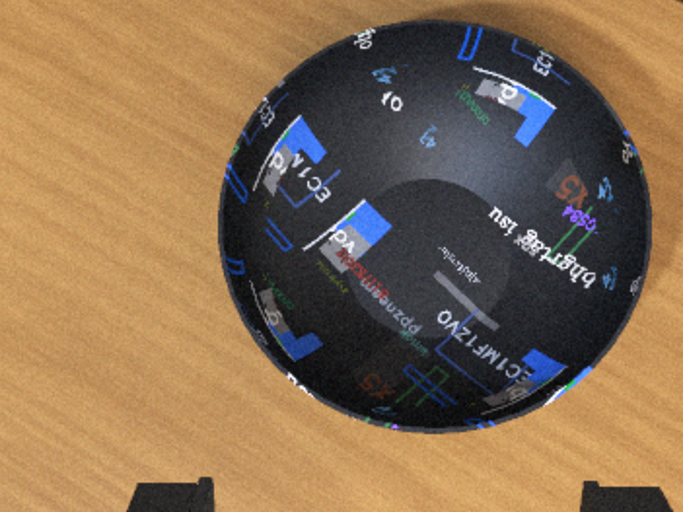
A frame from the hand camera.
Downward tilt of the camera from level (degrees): 74 degrees
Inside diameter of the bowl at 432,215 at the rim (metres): 0.152 m
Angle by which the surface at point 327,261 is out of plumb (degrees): 59 degrees
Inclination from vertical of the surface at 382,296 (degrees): 90 degrees
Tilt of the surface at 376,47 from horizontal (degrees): 80 degrees
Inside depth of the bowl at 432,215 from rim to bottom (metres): 0.055 m
